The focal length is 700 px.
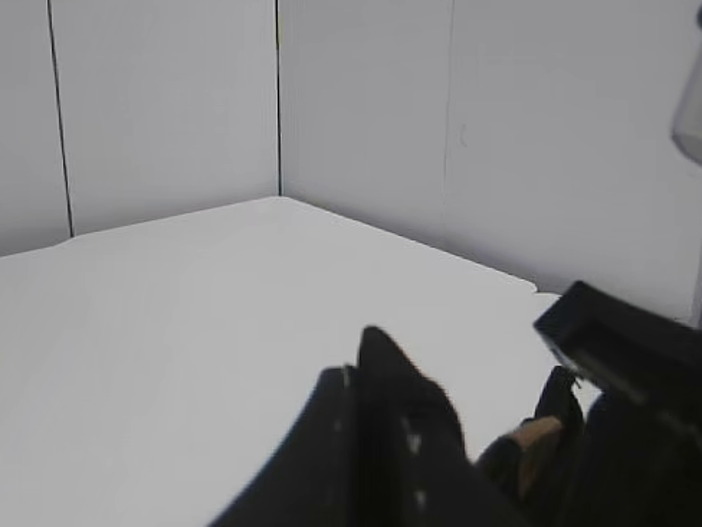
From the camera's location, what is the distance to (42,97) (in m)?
0.89

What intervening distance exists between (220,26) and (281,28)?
108mm

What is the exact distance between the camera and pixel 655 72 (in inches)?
27.46

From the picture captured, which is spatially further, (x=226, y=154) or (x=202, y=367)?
(x=226, y=154)

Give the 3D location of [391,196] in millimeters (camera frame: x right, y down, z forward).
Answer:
(59, -96, 1002)

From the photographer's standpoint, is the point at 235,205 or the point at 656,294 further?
the point at 235,205

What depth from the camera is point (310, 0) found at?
1.03m

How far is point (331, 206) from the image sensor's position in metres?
1.10

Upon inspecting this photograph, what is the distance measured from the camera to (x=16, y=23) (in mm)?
843

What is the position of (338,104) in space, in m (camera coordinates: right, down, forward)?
(-0.018, -0.236, 1.039)

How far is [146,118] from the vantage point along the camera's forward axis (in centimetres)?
98.4

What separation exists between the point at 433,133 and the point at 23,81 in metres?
0.52

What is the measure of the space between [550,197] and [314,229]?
0.35 meters

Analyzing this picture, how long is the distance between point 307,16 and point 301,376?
2.045ft

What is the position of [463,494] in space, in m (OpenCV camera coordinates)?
(0.013, 0.026, 0.081)

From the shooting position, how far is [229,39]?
103.2 cm

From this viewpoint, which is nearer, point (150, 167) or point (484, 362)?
point (484, 362)

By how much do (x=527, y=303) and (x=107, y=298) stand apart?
18.18 inches

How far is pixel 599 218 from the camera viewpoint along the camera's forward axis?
0.78m

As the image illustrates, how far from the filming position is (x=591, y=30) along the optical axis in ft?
2.41

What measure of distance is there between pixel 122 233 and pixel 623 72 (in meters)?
0.69
